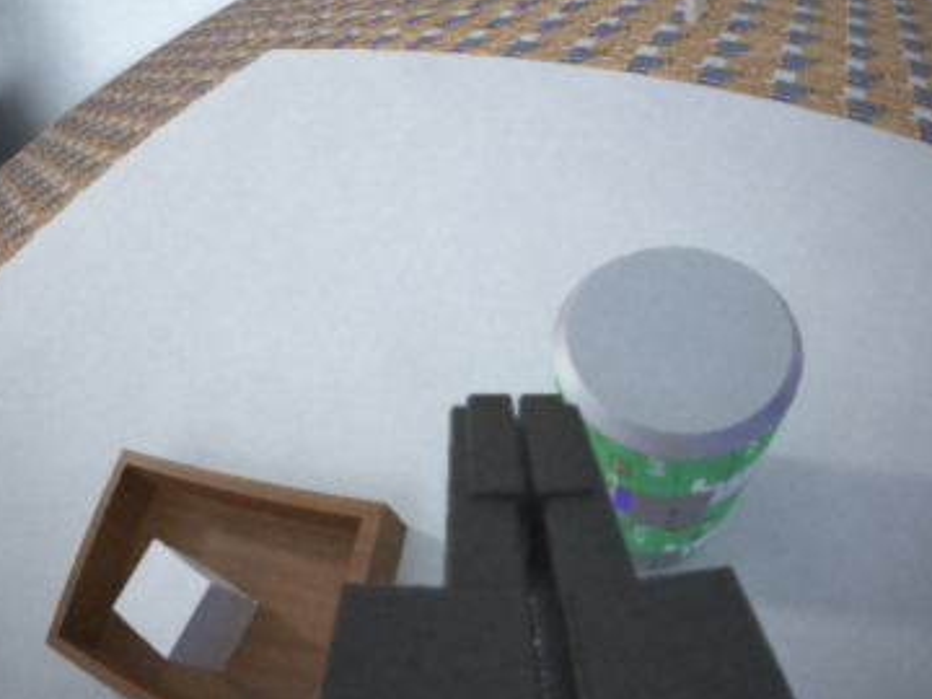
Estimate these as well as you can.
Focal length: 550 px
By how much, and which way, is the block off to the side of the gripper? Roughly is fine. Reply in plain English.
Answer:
Lining my fingers up with the block takes a sideways move of 12 cm to the left.
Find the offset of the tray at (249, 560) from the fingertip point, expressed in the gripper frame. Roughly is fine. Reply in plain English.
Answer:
Expressed in the hand's own frame, the displacement to the tray is 11 cm to the left, 14 cm down and 9 cm forward.
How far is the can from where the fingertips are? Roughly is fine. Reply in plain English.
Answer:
The can sits 4 cm from the gripper's fingertips.
